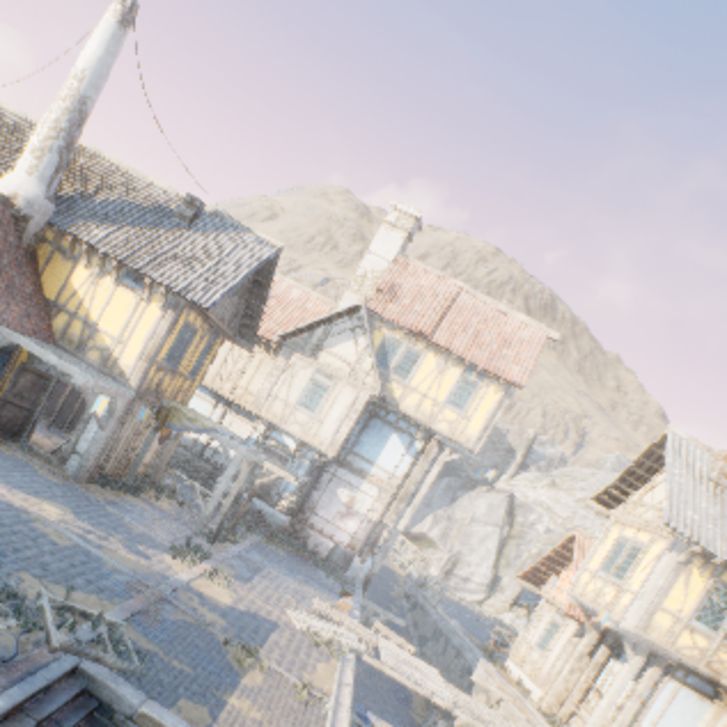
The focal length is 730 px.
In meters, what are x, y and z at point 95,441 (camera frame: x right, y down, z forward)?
(-7.39, 2.13, 19.02)

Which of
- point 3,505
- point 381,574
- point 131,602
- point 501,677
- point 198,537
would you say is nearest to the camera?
point 131,602

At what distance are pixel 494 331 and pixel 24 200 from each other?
1943cm

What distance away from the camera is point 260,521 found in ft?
92.3

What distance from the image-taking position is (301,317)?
1297 inches

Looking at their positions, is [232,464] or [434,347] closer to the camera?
[232,464]

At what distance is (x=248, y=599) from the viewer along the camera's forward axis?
17558 millimetres

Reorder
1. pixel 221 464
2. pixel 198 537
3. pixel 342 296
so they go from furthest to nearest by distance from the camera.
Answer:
pixel 342 296 > pixel 221 464 > pixel 198 537

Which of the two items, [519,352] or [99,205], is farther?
[519,352]

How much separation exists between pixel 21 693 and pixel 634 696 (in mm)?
20076

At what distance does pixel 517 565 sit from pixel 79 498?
52.0 meters

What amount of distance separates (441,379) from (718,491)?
34.0 ft

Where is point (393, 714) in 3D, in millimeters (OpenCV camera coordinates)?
(1045, 13294, 27007)

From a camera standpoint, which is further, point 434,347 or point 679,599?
point 434,347

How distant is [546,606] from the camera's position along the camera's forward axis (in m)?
30.8

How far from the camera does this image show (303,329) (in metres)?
30.4

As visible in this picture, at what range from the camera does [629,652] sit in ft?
74.6

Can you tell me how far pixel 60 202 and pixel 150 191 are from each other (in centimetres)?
315

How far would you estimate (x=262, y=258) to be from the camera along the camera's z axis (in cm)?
2224

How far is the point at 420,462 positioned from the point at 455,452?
3202 mm

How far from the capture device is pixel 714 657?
22.5 m

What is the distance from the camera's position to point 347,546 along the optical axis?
3007cm

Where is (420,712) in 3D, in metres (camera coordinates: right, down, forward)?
(2.19, 14.02, 28.87)
